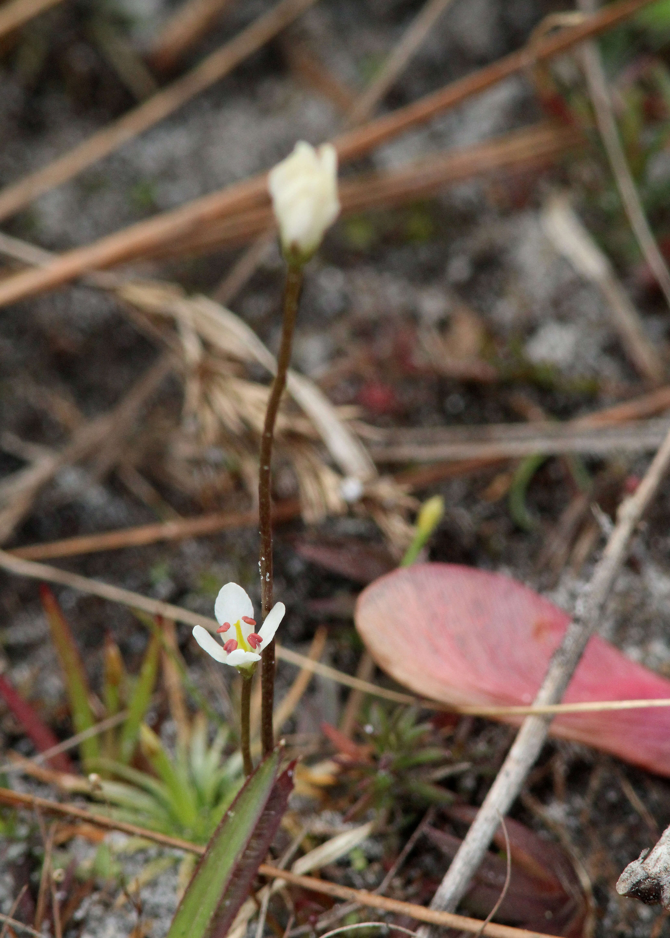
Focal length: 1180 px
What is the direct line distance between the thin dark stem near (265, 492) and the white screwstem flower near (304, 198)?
23 millimeters

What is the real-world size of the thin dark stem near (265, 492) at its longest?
38 millimeters

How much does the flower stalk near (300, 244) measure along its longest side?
42 millimeters

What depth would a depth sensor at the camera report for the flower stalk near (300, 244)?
82 millimeters

